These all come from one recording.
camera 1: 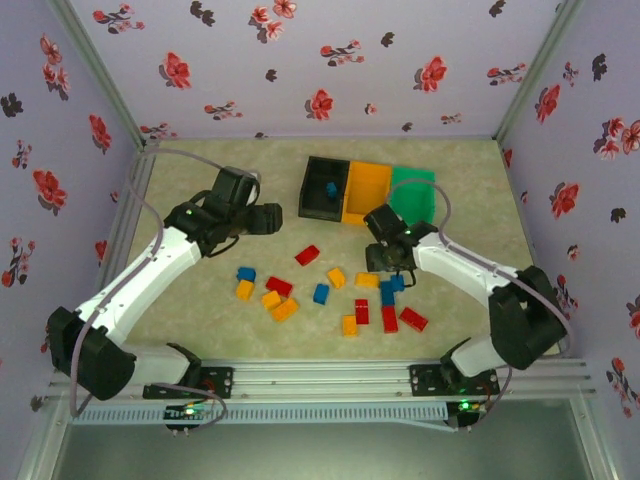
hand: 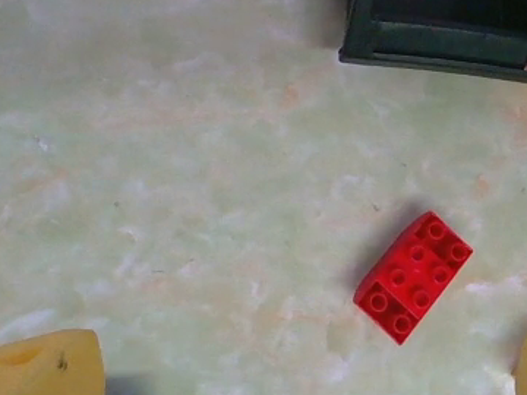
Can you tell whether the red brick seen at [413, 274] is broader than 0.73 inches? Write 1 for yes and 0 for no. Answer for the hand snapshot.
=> 1
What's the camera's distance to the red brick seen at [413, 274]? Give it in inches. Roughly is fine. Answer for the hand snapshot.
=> 12 inches
